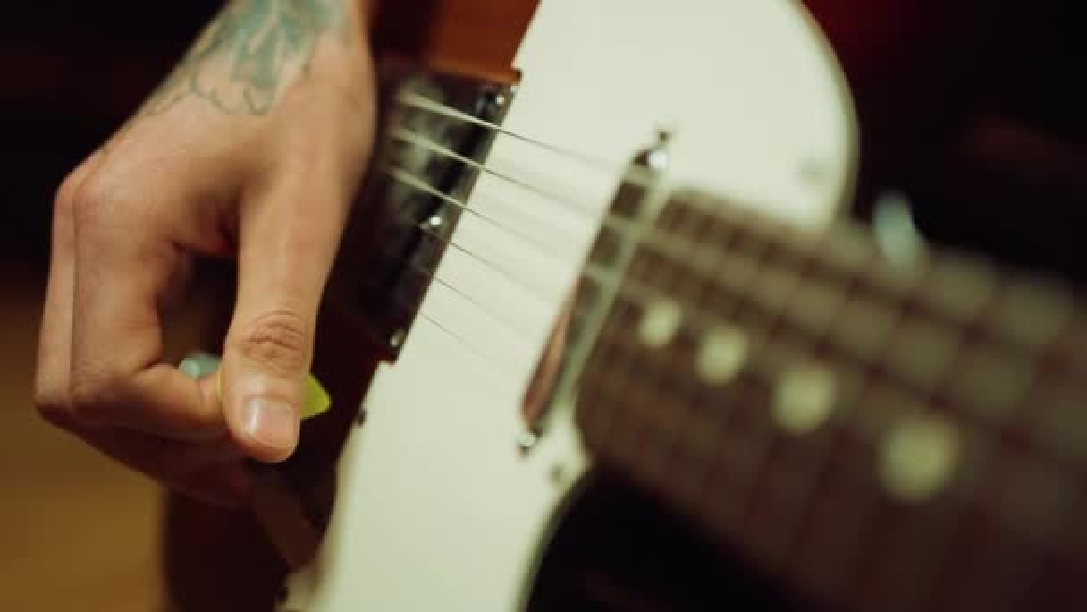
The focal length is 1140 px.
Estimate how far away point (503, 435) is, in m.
0.278
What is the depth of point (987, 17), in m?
0.280
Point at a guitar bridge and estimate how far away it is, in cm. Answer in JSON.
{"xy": [413, 197], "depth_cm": 33.2}
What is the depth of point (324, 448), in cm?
32.8
